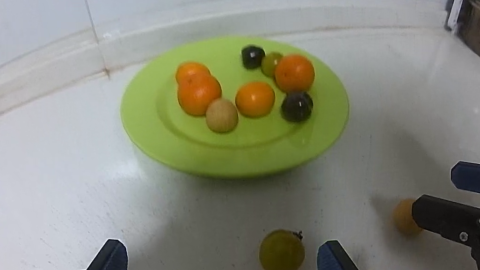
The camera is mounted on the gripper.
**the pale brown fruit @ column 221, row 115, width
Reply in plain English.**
The width across the pale brown fruit @ column 221, row 115 works out to 0.027 m.

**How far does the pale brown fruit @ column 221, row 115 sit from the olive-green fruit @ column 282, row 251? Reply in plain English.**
The distance separating the olive-green fruit @ column 282, row 251 and the pale brown fruit @ column 221, row 115 is roughly 0.124 m.

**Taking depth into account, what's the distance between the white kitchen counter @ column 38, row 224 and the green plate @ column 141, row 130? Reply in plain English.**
Measured in 3D, the distance from the white kitchen counter to the green plate is 0.123 m.

